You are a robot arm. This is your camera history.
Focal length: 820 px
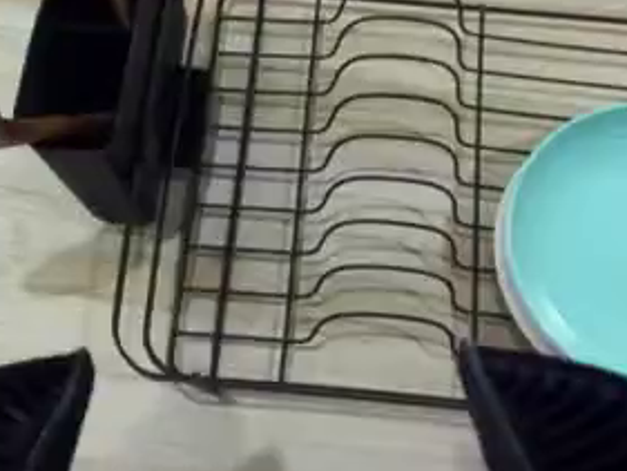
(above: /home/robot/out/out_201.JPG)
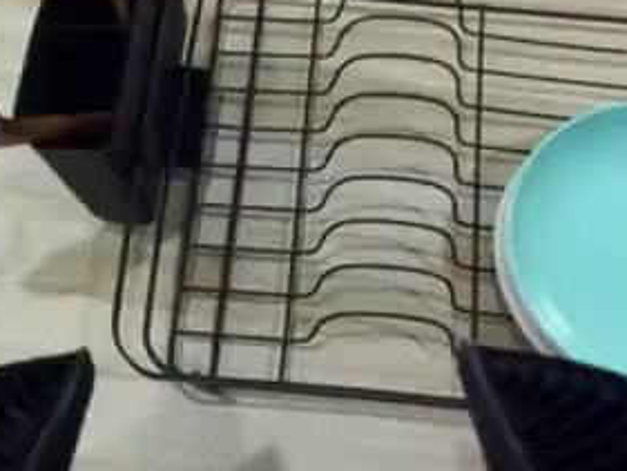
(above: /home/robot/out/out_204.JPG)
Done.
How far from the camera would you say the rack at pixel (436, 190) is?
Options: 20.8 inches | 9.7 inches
20.8 inches
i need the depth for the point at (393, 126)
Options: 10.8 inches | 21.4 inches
21.4 inches
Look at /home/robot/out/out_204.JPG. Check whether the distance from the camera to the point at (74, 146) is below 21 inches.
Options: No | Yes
Yes
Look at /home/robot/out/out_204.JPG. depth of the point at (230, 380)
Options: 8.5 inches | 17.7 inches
17.7 inches
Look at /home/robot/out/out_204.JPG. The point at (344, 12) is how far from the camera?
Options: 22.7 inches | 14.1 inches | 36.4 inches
22.7 inches
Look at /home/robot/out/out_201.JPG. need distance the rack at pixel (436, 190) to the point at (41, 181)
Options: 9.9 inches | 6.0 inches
9.9 inches
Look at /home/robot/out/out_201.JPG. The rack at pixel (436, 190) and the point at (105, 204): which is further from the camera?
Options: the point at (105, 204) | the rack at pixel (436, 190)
the rack at pixel (436, 190)
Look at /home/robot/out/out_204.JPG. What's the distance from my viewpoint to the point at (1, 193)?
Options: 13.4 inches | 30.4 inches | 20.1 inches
20.1 inches
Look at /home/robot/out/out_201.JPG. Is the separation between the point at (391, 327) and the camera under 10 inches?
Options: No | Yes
No
